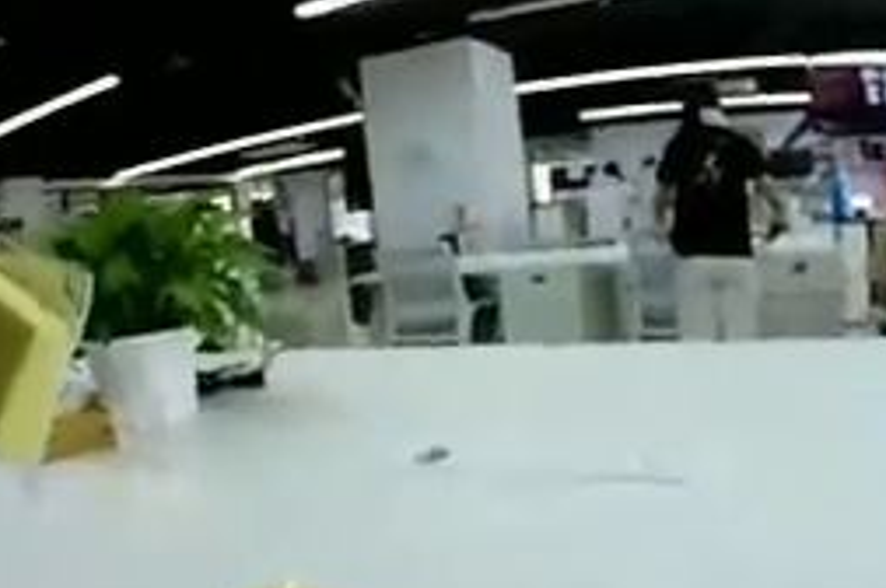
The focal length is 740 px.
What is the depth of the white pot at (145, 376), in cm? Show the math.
True size: about 12.7 cm
Opposite edges: (100, 392), (193, 375)
Size in the image = sqrt((193 - 100)^2 + (392 - 375)^2) = 95 px
Distance from the camera = focal length * true size / size in the image = 740 * 12.7 / 95 = 98.9 cm
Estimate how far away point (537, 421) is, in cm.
79.3
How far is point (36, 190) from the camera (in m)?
5.681
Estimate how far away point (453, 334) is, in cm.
364.6
